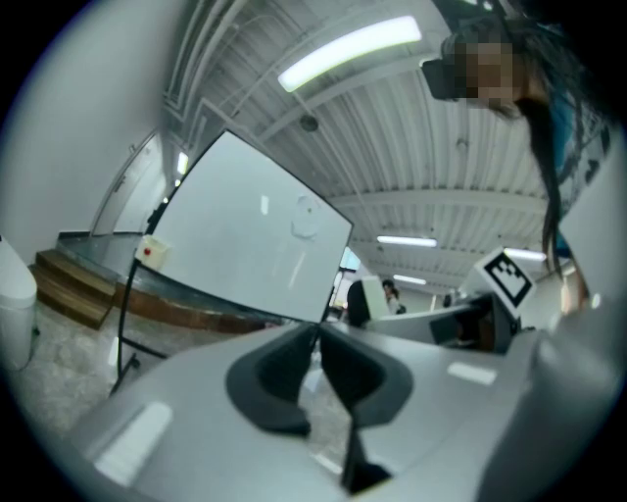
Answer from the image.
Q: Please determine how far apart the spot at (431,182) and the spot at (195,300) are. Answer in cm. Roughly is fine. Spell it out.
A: three hundred seventy-five centimetres
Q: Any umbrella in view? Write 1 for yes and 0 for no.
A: 0
